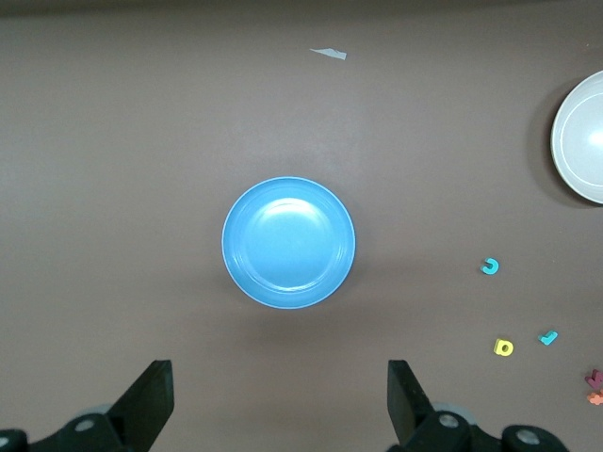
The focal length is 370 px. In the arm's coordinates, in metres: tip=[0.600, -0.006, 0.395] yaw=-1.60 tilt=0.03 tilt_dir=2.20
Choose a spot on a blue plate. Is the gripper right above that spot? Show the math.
Blue plate: pixel (287, 242)
Where the gripper would land: (304, 243)
Error right in the picture ≈ -0.025 m
Error up in the picture ≈ 0.001 m
Picture right, in the arm's axes = (cos(yaw), sin(yaw)) = (cos(-1.60), sin(-1.60)) = (-0.029, -1.000)
Picture up, in the arm's axes = (-sin(yaw), cos(yaw)) = (1.000, -0.029)
Move = error right * picture right + error up * picture up = -0.025 * (-0.029, -1.000) + 0.001 * (1.000, -0.029) = (0.002, 0.025) m
Target = tip + move = (0.600, -0.006) + (0.002, 0.025) = (0.602, 0.019) m
Distance to move = sqrt(0.002^2 + 0.025^2) = 0.025 m
Lined up (within 0.02 m)? 0.025 >= 0.02, so no
